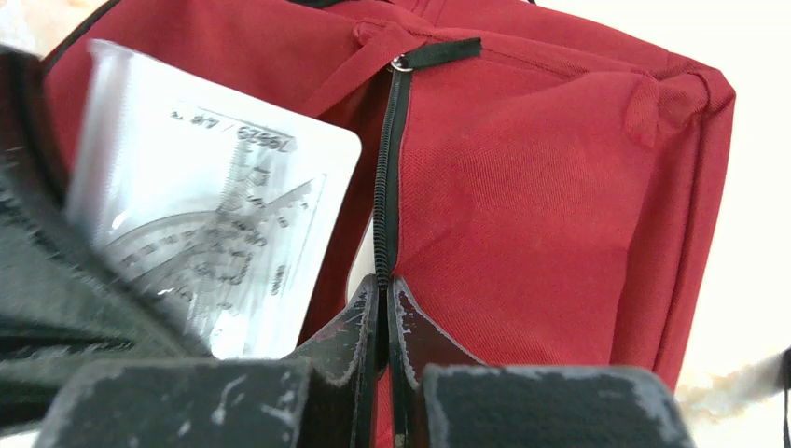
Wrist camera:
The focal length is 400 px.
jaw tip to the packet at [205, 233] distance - 6.6 cm
